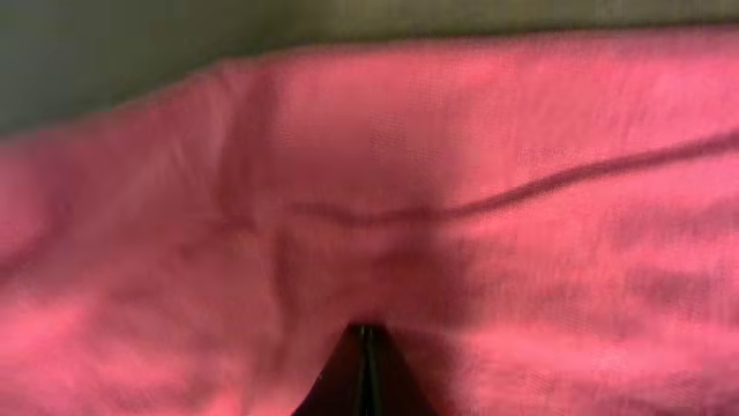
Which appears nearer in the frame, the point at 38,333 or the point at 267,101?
the point at 267,101

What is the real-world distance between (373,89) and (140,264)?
8.9 cm

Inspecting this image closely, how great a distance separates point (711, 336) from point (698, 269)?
1.4 centimetres

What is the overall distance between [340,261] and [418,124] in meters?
0.040

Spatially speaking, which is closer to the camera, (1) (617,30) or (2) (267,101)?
(1) (617,30)

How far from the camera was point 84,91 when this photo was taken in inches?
4.36

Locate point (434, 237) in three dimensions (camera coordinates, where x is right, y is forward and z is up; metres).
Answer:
(0.016, 0.090, -0.007)

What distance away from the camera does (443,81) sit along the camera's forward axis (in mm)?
84

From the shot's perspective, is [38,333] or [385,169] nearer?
[385,169]

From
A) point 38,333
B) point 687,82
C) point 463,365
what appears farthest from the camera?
point 38,333

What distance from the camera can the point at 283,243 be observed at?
101 mm

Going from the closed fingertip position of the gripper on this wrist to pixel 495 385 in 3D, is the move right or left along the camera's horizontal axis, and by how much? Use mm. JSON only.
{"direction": "right", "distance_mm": 32}

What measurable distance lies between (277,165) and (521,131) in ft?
0.194

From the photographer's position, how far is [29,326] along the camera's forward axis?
0.131m

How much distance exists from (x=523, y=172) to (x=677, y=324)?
0.045 meters

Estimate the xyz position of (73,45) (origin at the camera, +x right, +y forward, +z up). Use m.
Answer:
(-0.086, 0.108, 0.047)

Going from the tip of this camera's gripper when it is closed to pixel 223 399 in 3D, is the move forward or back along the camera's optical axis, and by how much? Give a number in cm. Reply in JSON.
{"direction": "forward", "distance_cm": 2.1}

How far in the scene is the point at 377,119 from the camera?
0.292 ft

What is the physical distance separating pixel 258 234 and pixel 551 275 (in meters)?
0.074

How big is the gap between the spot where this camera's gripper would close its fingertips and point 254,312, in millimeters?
35

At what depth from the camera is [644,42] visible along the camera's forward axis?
0.072 metres

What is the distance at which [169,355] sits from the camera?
0.118 m

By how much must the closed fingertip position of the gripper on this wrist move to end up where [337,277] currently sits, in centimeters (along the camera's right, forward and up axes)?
(-0.7, 0.4, 1.6)

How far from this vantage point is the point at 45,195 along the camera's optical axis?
0.122 m

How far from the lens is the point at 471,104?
0.083 metres

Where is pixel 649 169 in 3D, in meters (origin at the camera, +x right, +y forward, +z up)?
(0.058, 0.076, 0.008)

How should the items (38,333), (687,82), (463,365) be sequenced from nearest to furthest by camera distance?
(687,82)
(463,365)
(38,333)
